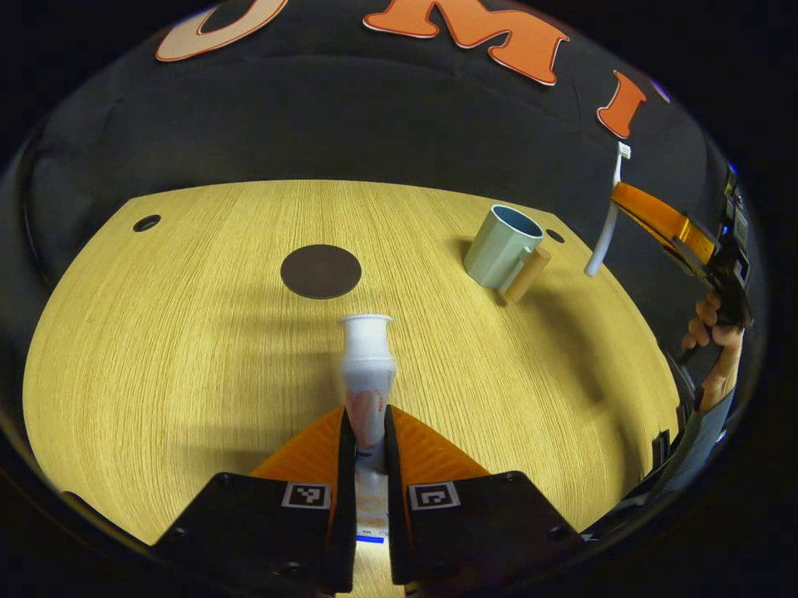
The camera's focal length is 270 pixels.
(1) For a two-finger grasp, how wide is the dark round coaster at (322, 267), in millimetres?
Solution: 98 mm
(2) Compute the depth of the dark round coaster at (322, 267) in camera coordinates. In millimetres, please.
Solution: 319 mm
